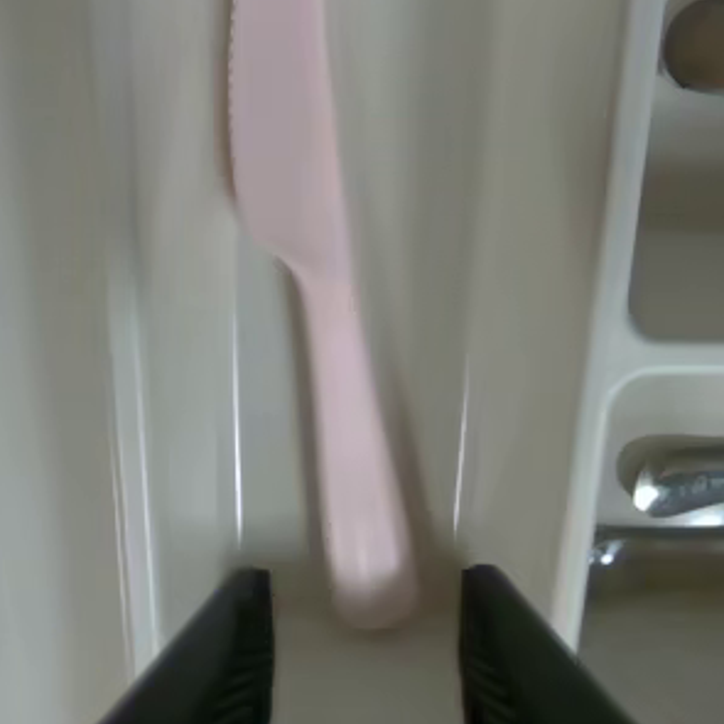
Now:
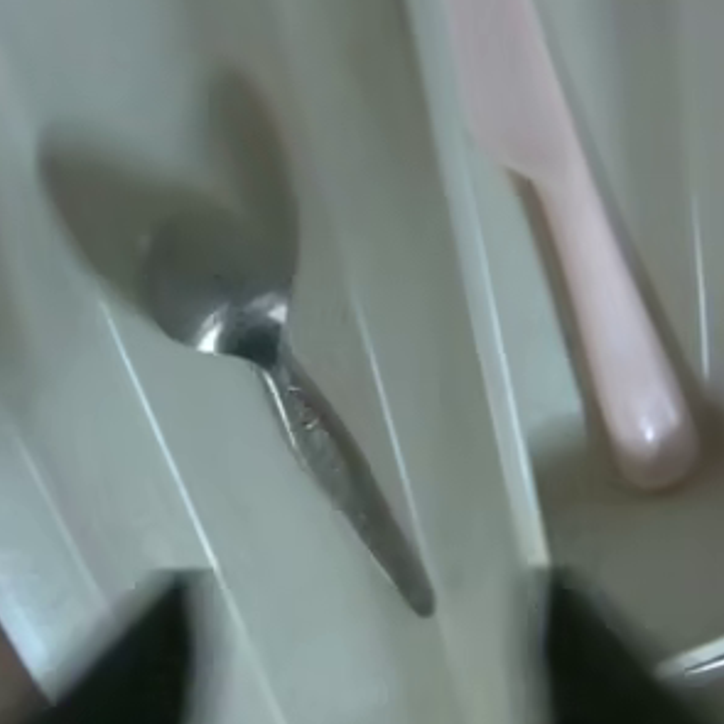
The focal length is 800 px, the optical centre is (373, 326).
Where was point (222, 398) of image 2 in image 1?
out of view
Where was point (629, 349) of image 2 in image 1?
[364, 475]
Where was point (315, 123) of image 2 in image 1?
[89, 157]
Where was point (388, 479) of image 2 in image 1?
[92, 523]
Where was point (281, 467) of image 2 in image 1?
out of view
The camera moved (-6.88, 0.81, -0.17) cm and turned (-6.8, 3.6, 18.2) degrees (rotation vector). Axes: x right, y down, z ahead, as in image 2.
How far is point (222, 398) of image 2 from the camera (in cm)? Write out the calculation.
Match in image 1: out of view, so can't triangulate
Depth by eye ≈ 17.8 cm
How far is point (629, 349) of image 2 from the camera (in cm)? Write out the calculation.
Match in image 1: (364, 475)
Lens distortion: small
Without the rotation = (364, 475) rotated by (6.8, -3.6, -18.2) degrees = (346, 383)
Shift in x = 346 - 629 = -283 px
Pixels from centre = 346 - 373 = -27 px
Depth = (focal length * move right - pixels from centre * move ahead) / shift = (800 * (-6.88) - (-27) * (-0.17)) / (-283) = (-5504 - 4.59) / (-283) = -5508.59 / (-283) = 19.5 cm
